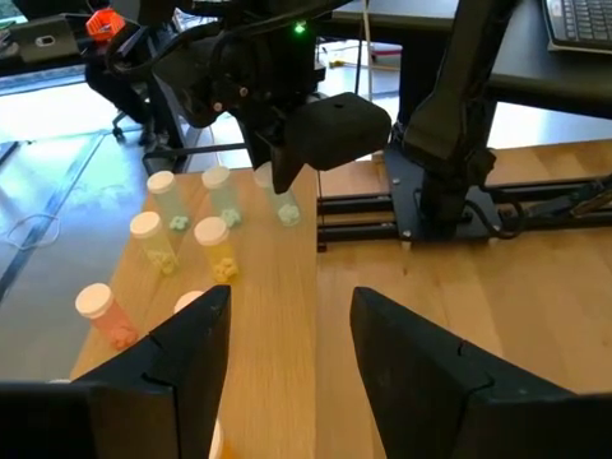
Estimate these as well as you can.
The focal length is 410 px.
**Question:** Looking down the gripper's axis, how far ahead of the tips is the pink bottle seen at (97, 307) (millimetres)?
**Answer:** around 181 mm

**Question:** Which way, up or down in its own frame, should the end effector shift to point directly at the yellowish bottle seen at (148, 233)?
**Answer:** down

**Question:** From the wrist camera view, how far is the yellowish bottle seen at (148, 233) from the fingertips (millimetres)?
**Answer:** around 268 mm

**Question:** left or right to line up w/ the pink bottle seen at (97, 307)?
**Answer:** left

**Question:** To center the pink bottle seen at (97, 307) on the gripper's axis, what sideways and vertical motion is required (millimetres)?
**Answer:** 132 mm to the left; 106 mm down

